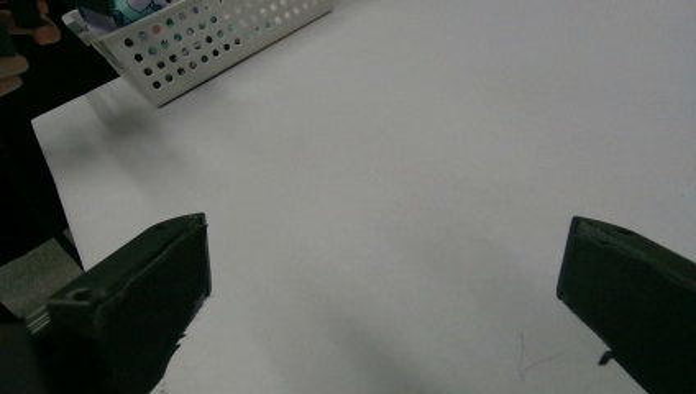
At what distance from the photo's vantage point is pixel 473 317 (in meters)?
0.159

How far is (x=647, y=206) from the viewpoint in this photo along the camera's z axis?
17.6 cm

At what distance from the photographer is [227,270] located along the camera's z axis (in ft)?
0.701

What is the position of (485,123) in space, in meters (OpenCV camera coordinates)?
(0.096, -0.051, 0.248)

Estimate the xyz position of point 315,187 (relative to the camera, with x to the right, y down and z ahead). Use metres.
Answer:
(-0.021, -0.006, 0.244)

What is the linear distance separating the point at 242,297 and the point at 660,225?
0.213 meters

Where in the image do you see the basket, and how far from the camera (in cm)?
(204, 38), 38.9 cm

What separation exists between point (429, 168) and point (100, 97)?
45.8cm

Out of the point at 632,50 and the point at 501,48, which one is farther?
the point at 501,48

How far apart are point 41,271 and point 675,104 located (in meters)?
1.476

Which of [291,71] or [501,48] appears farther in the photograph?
[291,71]

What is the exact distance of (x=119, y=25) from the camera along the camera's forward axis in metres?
0.345

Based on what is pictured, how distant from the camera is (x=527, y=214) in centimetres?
18.9

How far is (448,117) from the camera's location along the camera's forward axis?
0.861 ft

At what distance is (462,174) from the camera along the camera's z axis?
0.723 feet

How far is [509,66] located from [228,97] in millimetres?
270

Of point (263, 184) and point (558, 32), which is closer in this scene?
point (263, 184)

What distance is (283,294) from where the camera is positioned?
0.192 m
